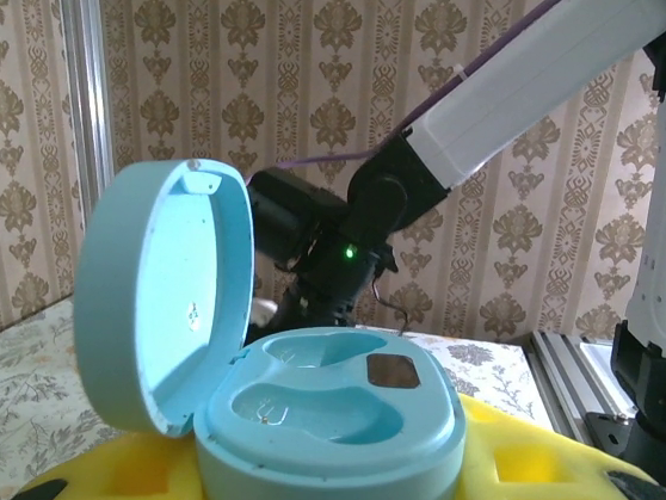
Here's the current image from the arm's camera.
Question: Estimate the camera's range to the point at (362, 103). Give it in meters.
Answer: 0.677 meters

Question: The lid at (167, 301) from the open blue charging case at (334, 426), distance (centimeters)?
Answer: 3.4 centimeters

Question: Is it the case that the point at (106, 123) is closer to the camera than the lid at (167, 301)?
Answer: no

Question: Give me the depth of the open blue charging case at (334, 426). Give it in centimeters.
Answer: 6.9 centimeters

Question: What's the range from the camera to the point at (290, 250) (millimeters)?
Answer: 369 millimeters

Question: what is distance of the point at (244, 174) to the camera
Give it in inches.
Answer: 29.2 inches

